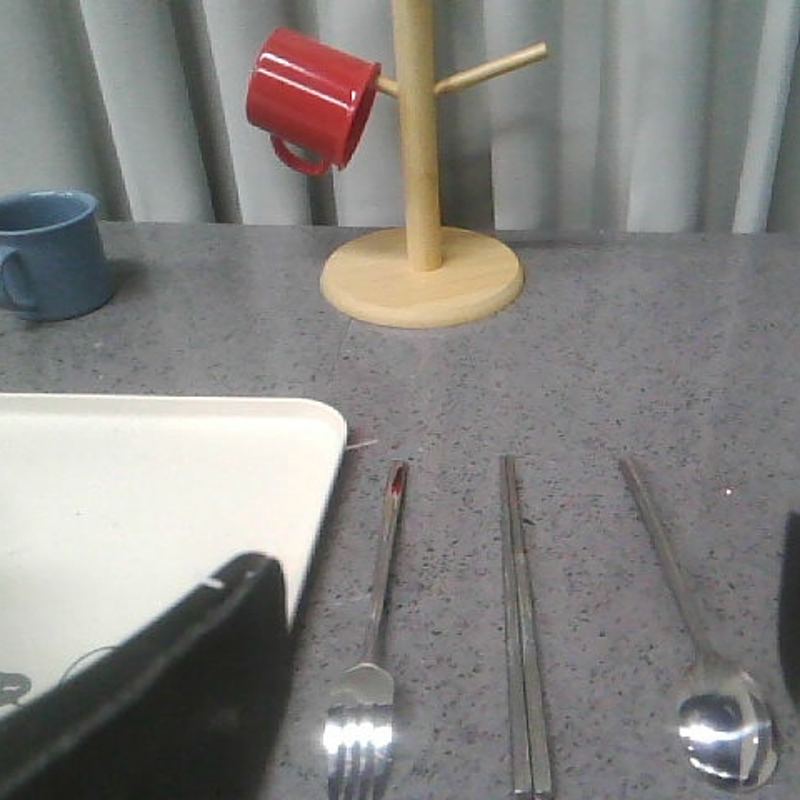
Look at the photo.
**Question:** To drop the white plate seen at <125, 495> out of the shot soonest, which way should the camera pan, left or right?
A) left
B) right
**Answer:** B

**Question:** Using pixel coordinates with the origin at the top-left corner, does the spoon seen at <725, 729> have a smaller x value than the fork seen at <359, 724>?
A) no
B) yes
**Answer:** A

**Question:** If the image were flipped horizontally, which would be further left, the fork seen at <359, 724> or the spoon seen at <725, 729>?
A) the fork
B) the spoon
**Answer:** B

